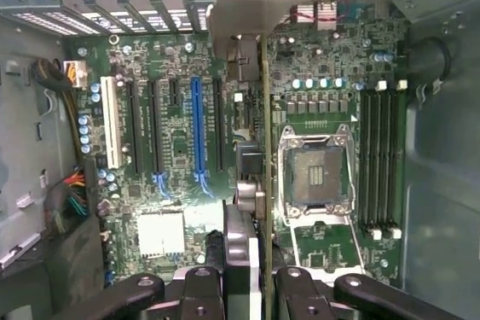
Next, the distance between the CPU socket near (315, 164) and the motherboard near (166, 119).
15.3cm
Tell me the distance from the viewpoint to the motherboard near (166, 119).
32.5cm
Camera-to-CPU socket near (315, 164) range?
33.4cm
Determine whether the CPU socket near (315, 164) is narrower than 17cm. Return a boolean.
True
